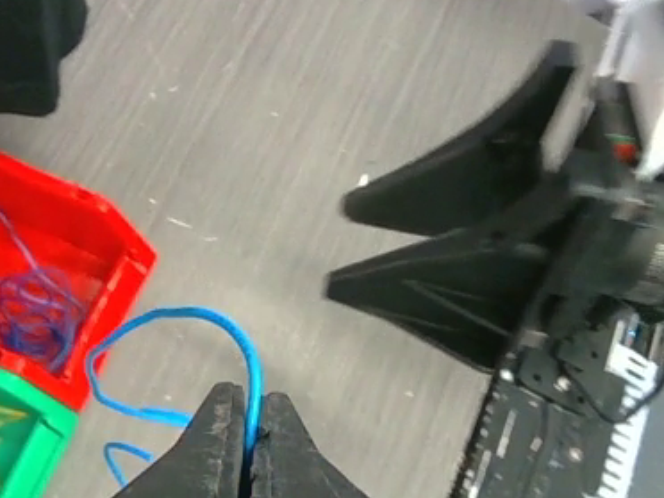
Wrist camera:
Query: How far away from the viewer does the spot at pixel column 418, row 298 sit? [cm]
Result: 32.3 cm
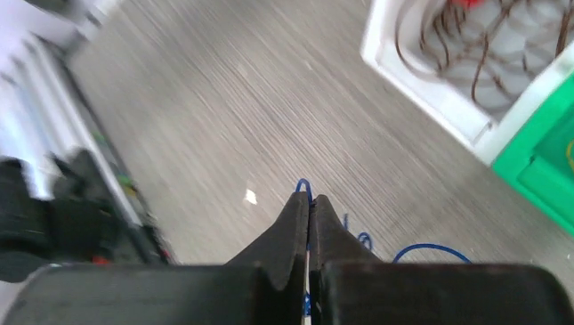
Query: How far away from the viewer does the spot at pixel column 155, row 186 sit? [cm]
Result: 40.5 cm
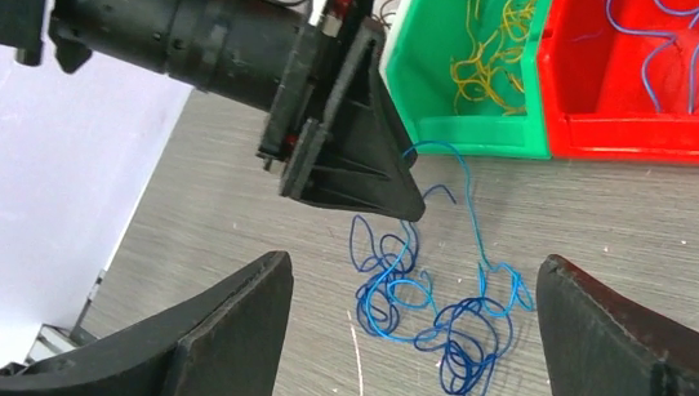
Query: How far away from the viewer does the spot at pixel column 67, row 173 sit? [cm]
Result: 78.7 cm
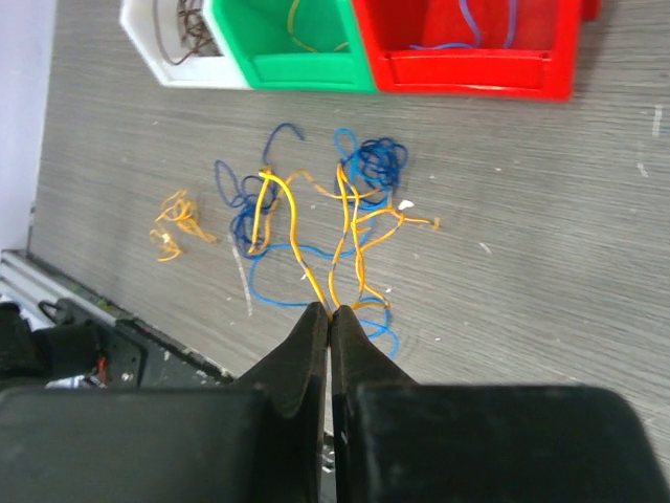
Query: How far away from the viewer does the spot at pixel column 387, row 175 sit? [cm]
Result: 33.2 cm
